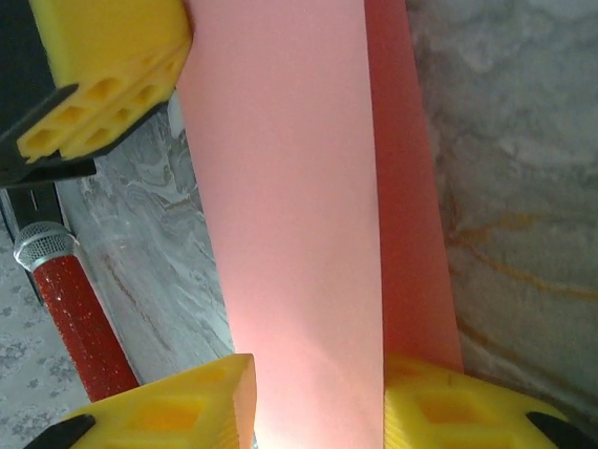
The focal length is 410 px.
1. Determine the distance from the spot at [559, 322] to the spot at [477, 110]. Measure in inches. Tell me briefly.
Looks like 1.4 inches.
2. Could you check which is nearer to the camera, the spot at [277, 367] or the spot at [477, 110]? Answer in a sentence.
The spot at [477, 110] is the nearer one.
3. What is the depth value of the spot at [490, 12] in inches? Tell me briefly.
About 2.3 inches.
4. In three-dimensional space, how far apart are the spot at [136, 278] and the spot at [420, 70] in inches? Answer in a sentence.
That's roughly 9.6 inches.
